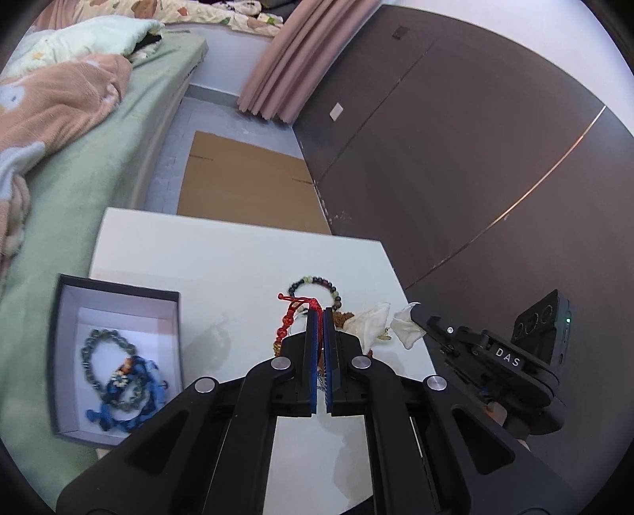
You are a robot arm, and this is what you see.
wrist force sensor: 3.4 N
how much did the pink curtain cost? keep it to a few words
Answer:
can't tell from a photo
From the camera, how far is the spot near (456, 159), in m? Leave out the unit.
Answer:
0.668
What's the depth of the white table near (222, 262) in this frame, in m? Leave out the unit.
Answer:
0.258
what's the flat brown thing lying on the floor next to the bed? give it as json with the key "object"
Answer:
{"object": "cardboard"}
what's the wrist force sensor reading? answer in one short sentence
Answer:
the wrist force sensor reads 3.4 N.
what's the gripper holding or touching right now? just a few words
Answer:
a red cord bracelet, it looks like
